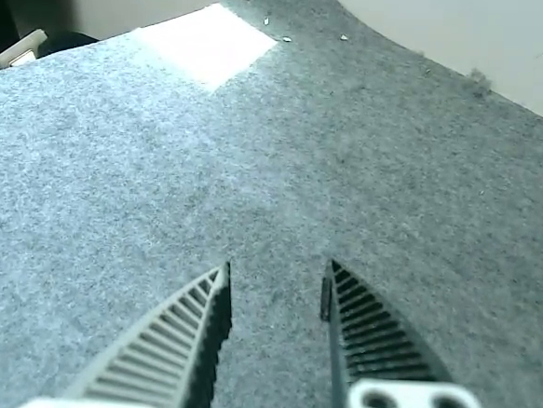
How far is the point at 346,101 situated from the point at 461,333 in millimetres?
200

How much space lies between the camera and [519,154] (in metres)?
0.32

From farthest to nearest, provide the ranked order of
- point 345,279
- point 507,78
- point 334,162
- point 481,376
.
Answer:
point 507,78 → point 334,162 → point 481,376 → point 345,279

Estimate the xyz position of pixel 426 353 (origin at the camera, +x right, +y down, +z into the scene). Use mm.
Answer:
(35, 34, 94)

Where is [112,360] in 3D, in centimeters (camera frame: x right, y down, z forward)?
(-3.4, 3.4, 9.1)

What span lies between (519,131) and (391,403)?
329 mm

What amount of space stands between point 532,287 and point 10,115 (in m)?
0.36

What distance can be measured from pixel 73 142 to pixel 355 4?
1.036 feet

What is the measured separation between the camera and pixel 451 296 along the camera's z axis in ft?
0.79

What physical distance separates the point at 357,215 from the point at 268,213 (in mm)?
58

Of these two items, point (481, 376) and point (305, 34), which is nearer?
point (481, 376)

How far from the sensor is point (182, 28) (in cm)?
39.1

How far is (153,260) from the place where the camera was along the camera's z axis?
0.793 ft

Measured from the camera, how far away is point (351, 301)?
0.12 metres

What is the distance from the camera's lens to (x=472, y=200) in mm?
289

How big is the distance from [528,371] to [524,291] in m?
0.05

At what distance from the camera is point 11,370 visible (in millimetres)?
197

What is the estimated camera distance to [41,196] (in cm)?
25.9

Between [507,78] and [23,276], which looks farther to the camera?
[507,78]

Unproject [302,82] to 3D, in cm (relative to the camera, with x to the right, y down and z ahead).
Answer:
(2.6, -10.3, 35.6)

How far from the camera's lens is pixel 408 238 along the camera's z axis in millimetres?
265

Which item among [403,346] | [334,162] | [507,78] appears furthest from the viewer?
[507,78]
